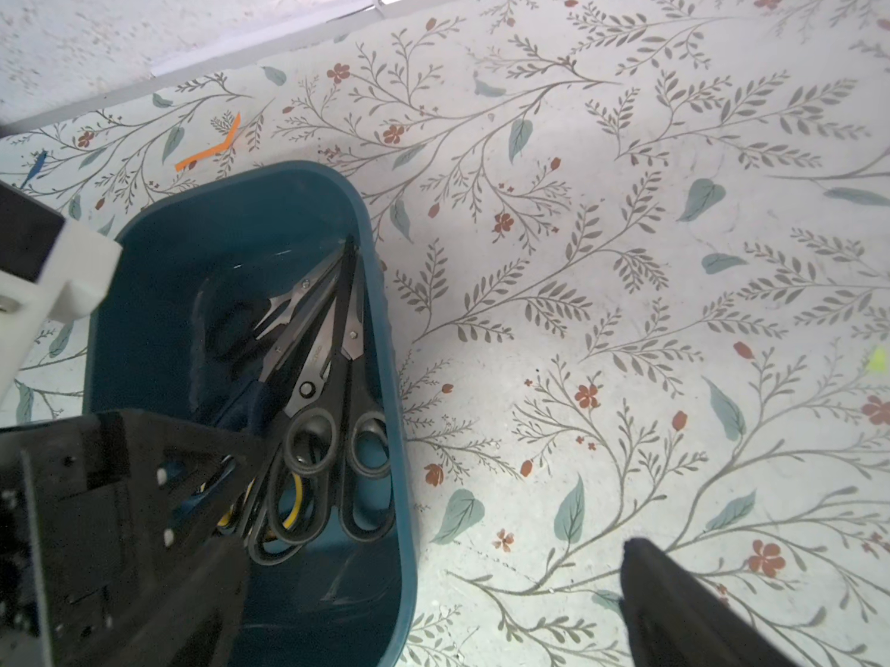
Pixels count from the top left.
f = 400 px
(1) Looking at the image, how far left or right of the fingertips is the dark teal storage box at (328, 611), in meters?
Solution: 0.057 left
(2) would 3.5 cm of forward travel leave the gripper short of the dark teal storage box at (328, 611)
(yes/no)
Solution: yes
